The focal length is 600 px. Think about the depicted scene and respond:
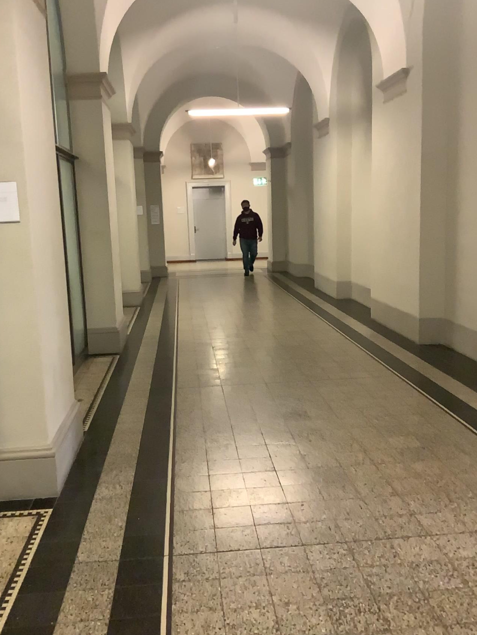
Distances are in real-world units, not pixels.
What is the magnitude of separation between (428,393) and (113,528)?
2867 millimetres

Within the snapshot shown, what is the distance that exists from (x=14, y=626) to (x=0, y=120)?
91.8 inches

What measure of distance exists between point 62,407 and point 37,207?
1271mm

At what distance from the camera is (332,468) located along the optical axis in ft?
11.8

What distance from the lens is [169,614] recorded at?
2.37 meters

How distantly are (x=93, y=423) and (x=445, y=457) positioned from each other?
2.43 metres

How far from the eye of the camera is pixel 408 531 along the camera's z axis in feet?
9.50

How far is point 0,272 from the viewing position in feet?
10.4

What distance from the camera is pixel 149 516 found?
3079mm

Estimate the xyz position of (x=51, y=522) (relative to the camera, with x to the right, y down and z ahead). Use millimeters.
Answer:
(-948, 1038, 3063)

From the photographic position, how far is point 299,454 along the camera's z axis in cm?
381

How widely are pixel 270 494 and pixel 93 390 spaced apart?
1922 millimetres

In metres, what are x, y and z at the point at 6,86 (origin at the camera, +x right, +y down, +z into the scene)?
(-1.18, -1.17, 2.98)

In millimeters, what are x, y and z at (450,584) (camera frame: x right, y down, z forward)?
(864, 1085, 2492)

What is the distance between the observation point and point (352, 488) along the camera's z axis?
333 centimetres

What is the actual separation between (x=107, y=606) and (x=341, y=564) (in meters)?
1.00

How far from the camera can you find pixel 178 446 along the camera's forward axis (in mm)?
3982

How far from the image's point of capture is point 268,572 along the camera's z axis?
8.55 feet
